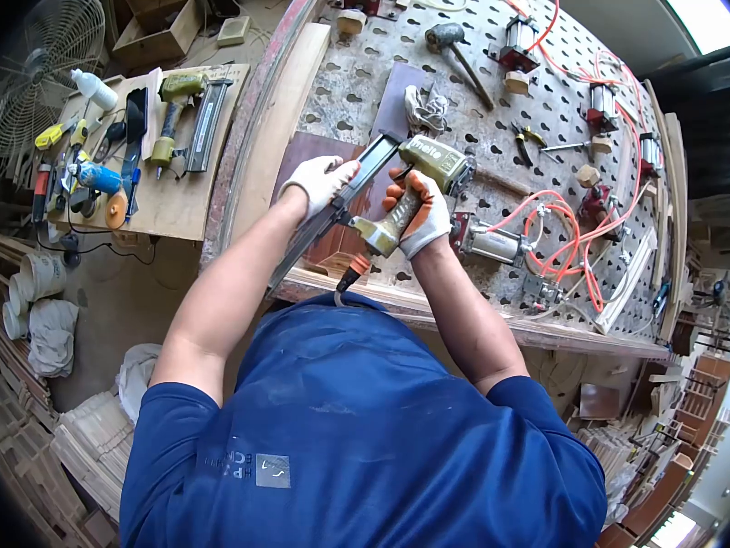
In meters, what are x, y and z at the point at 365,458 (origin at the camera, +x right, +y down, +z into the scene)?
(-0.001, 0.133, 0.173)

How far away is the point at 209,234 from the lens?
0.595m

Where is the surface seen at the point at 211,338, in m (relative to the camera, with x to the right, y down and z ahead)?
(-0.174, 0.073, 0.280)

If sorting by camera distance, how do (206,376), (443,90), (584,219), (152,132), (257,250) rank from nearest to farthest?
1. (206,376)
2. (257,250)
3. (152,132)
4. (443,90)
5. (584,219)

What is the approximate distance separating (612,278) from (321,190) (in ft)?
3.982

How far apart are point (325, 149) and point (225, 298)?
0.488 meters

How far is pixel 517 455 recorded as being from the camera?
0.164 meters

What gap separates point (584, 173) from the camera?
67.9 cm

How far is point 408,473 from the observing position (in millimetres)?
159

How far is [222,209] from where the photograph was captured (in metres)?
0.585

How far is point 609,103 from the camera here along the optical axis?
2.047 feet

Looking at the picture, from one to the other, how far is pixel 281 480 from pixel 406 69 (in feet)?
2.785

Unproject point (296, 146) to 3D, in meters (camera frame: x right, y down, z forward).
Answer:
(-0.172, -0.315, 0.639)

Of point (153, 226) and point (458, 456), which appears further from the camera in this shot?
point (153, 226)

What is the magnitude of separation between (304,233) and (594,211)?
95.9cm

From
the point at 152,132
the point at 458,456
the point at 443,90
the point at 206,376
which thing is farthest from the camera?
the point at 443,90

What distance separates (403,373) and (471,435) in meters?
0.106

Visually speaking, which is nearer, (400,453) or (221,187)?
(400,453)

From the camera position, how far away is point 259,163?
612mm

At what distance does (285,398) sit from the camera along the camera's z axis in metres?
0.210

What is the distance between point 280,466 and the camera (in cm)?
14.8

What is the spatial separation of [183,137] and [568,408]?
2740mm

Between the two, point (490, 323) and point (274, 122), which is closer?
point (490, 323)
